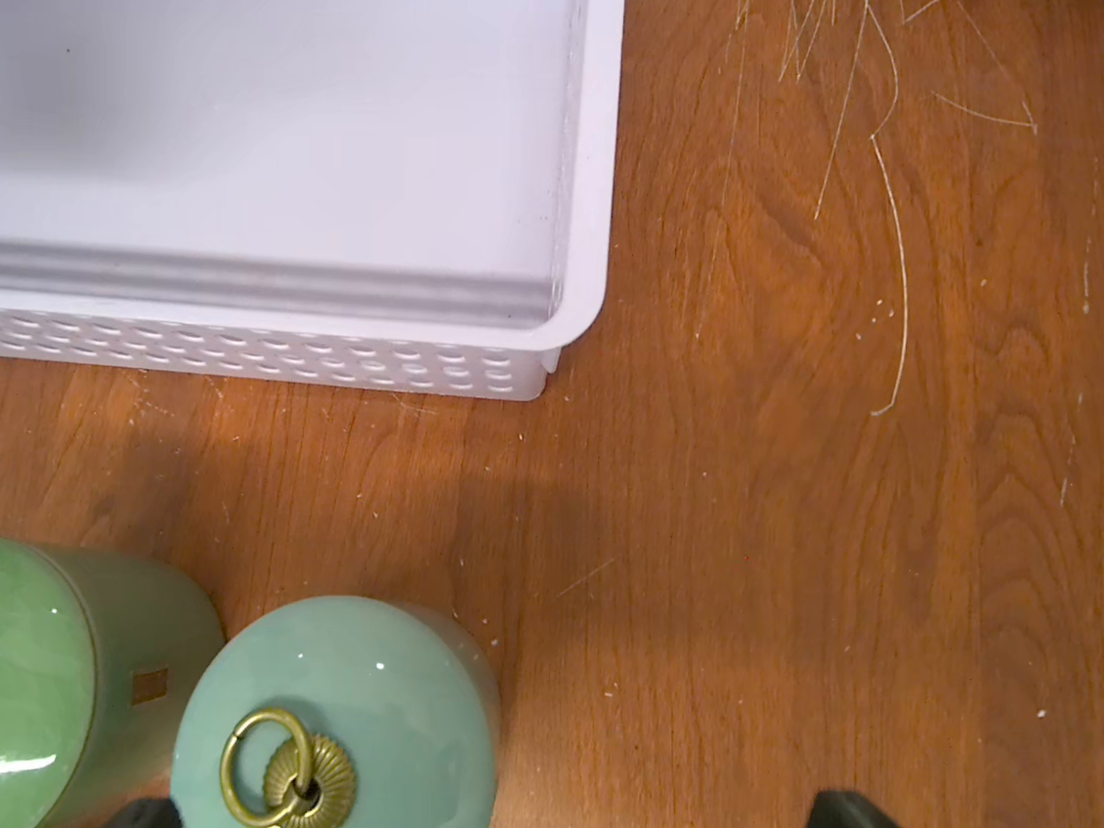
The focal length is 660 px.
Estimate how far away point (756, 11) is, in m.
0.288
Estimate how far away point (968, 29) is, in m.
0.282
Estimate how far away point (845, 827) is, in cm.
8.9
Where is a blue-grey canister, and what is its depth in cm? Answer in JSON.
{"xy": [337, 780], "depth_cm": 14.8}
